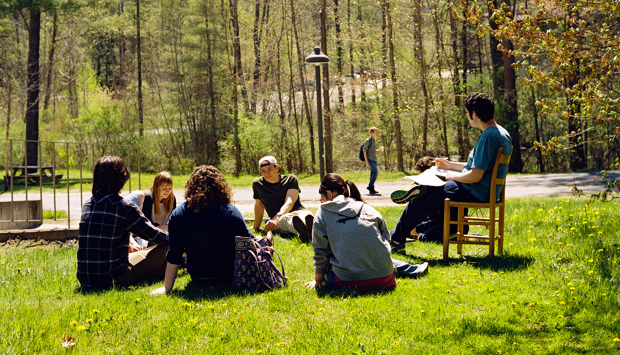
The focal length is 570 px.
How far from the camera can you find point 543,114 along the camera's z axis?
746 cm

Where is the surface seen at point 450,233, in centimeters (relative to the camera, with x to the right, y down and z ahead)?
(169, 68, 689)

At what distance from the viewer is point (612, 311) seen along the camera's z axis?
4430 mm

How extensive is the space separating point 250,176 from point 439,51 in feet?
31.4

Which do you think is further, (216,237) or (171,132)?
(171,132)

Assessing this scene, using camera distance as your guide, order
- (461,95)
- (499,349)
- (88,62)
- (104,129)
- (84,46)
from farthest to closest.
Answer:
(84,46)
(88,62)
(104,129)
(461,95)
(499,349)

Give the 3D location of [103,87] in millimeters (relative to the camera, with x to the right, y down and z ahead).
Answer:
(-15451, -6704, 42750)

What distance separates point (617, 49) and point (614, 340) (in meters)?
3.71

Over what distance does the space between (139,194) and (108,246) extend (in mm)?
1272

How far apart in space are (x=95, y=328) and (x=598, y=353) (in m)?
3.42

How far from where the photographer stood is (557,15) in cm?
804

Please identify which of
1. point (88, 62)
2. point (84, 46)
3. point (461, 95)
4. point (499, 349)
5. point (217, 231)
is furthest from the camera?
point (84, 46)

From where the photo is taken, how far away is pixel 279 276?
536cm

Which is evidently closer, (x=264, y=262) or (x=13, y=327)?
(x=13, y=327)

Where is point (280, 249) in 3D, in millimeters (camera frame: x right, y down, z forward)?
(-365, 891, 7074)

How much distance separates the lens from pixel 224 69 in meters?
30.2

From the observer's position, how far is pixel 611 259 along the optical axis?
18.9 feet

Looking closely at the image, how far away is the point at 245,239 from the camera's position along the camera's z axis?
16.7ft

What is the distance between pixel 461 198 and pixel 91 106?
31.8 m

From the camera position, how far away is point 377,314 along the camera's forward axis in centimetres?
439

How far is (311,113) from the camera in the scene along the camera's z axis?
2905 cm

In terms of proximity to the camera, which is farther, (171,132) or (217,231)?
(171,132)

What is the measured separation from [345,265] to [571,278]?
2111 millimetres
